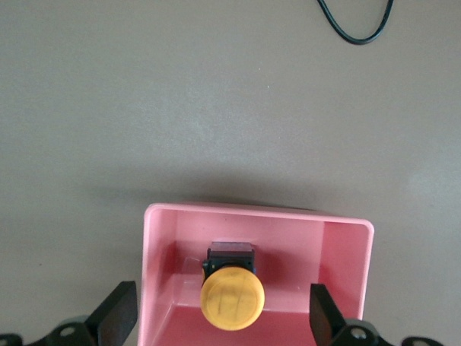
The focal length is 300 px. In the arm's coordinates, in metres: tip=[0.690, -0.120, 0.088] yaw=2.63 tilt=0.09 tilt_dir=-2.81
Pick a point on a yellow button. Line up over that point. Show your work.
Yellow button: pixel (232, 292)
Where the gripper would land: (225, 283)
Offset right in the picture ≈ 0.004 m
Offset up in the picture ≈ -0.006 m
Picture right, in the arm's axes = (cos(yaw), sin(yaw)) = (cos(2.63), sin(2.63)) = (-0.872, 0.490)
Picture up, in the arm's axes = (-sin(yaw), cos(yaw)) = (-0.490, -0.872)
Move = offset right * picture right + offset up * picture up = 0.004 * (-0.872, 0.490) + (-0.006) * (-0.490, -0.872) = (-0.001, 0.007) m
Target = tip + move = (0.690, -0.120) + (-0.001, 0.007) = (0.689, -0.113) m
Length of the move = sqrt((-0.001)^2 + 0.007^2) = 0.007 m
Lined up before the move (within 0.02 m)? 0.007 < 0.02, so yes
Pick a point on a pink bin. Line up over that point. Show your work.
Pink bin: pixel (305, 247)
Where the gripper would land: (225, 283)
Offset right in the picture ≈ 0.069 m
Offset up in the picture ≈ -0.001 m
Picture right, in the arm's axes = (cos(yaw), sin(yaw)) = (cos(2.63), sin(2.63)) = (-0.872, 0.490)
Picture up, in the arm's axes = (-sin(yaw), cos(yaw)) = (-0.490, -0.872)
Move = offset right * picture right + offset up * picture up = 0.069 * (-0.872, 0.490) + (-0.001) * (-0.490, -0.872) = (-0.060, 0.035) m
Target = tip + move = (0.690, -0.120) + (-0.060, 0.035) = (0.630, -0.085) m
Length of the move = sqrt((-0.060)^2 + 0.035^2) = 0.069 m
Lined up before the move (within 0.02 m)? 0.069 >= 0.02, so no
